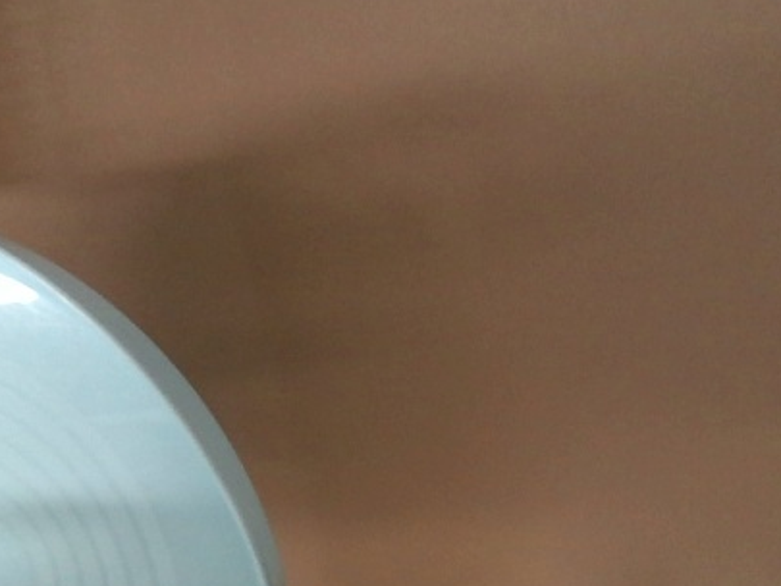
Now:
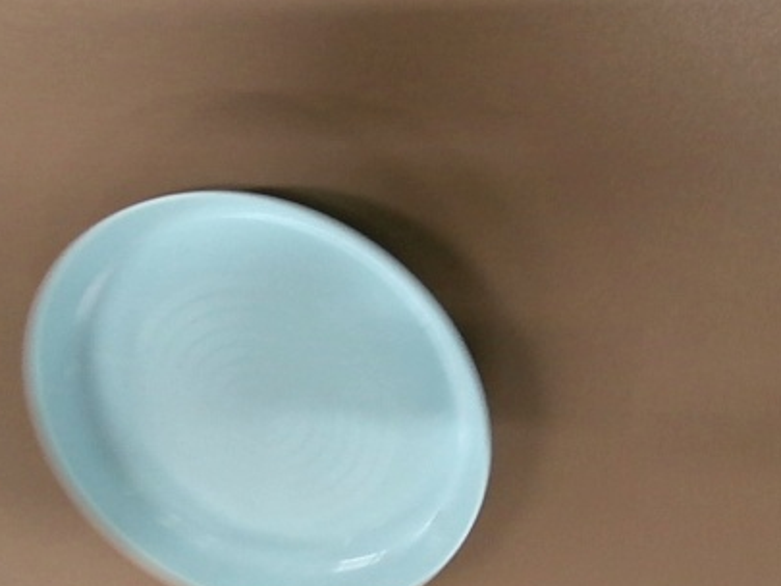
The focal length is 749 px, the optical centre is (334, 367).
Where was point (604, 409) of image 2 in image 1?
[727, 156]
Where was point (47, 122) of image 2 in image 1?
[307, 51]
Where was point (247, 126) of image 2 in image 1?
[453, 18]
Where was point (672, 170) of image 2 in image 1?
out of view
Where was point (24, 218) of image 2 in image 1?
[290, 127]
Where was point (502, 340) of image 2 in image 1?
[647, 125]
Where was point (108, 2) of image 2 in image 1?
out of view
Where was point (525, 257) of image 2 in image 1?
[655, 60]
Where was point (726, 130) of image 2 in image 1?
out of view
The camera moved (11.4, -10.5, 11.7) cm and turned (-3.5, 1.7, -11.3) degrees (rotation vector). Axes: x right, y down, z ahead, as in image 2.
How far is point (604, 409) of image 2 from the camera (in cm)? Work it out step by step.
In image 1: (727, 156)
Lens distortion: small
Corrected for the turn = (727, 156) rotated by (3.5, -1.7, 11.3) degrees = (743, 189)
Disparity in y = 189 − 409 = -220 px
Pixels from centre = 189 − 367 = -178 px
Depth = (focal length × move down − pixels from centre × move ahead) ÷ disparity = (749 × (-10.5) − (-178) × 11.7) ÷ (-220) = (-7864.5 − (-2082.6)) ÷ (-220) = -5781.9 ÷ (-220) = 26.3 cm
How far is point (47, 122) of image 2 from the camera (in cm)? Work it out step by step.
In image 1: (307, 51)
Lens distortion: small
Corrected for the turn = (307, 51) rotated by (3.5, -1.7, 11.3) degrees = (353, -6)
Disparity in x = 353 − 47 = 306 px
Pixels from centre = 353 − 334 = 19 px
Depth = (focal length × move right − pixels from centre × move ahead) ÷ disparity = (749 × 11.4 − 19 × 11.7) ÷ 306 = (8538.6 − 222.3) ÷ 306 = 8316.3 ÷ 306 = 27.2 cm
